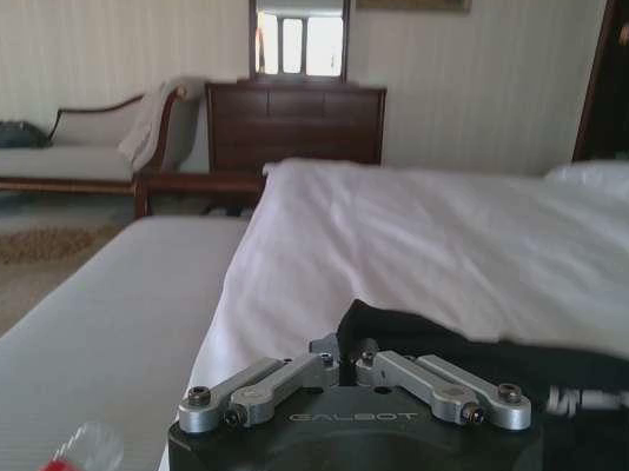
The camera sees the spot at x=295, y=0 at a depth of 3.18 m.
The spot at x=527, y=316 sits 0.63 m from the camera.
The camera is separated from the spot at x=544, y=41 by 3.32 m.
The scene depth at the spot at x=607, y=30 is 3.17 m.
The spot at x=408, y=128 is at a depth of 3.50 m.
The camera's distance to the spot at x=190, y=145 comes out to 3.15 m.
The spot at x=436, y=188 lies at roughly 1.34 m from the camera.
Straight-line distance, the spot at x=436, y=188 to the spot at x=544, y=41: 2.67 m.
